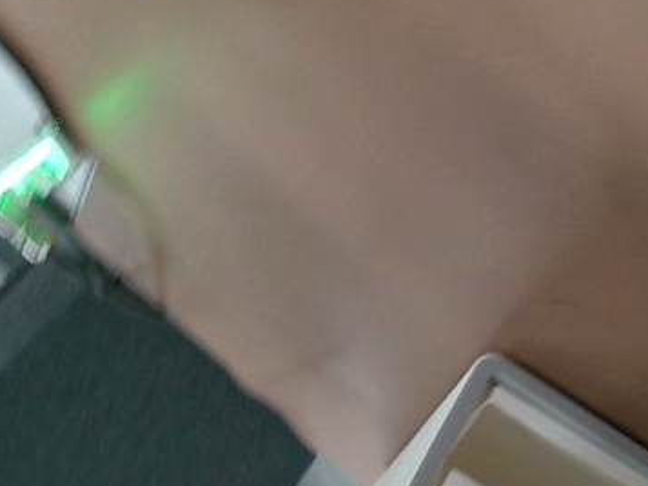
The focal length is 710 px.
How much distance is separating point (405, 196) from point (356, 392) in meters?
0.293

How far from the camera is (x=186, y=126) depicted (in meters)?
0.487

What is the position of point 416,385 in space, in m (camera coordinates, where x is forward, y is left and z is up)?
(0.559, -0.075, -0.115)

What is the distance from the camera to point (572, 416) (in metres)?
0.428

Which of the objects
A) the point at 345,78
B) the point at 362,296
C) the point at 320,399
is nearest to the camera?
the point at 345,78

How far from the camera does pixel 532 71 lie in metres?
0.287

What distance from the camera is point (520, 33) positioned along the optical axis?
278 mm

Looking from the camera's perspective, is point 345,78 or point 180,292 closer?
point 345,78

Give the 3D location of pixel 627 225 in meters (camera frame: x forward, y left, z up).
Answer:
(0.312, -0.140, 0.008)

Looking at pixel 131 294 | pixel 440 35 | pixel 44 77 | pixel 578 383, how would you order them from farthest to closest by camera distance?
pixel 131 294 > pixel 44 77 > pixel 578 383 > pixel 440 35

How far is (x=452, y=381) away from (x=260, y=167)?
0.694 feet

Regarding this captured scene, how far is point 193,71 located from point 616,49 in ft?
0.855

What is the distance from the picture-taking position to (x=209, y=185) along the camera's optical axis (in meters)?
0.526

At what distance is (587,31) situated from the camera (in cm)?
26.0

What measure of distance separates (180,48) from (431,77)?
17.2 cm

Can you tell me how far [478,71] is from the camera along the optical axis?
30.4cm

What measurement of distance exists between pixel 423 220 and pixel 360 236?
0.063 metres

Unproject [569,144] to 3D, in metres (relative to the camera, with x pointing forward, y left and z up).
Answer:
(0.301, -0.108, 0.044)

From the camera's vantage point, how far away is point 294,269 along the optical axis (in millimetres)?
542

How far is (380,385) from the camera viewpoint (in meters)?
0.600

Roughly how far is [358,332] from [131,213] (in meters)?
0.241

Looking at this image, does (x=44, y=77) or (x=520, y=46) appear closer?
(x=520, y=46)

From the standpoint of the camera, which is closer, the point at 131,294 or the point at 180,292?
the point at 180,292
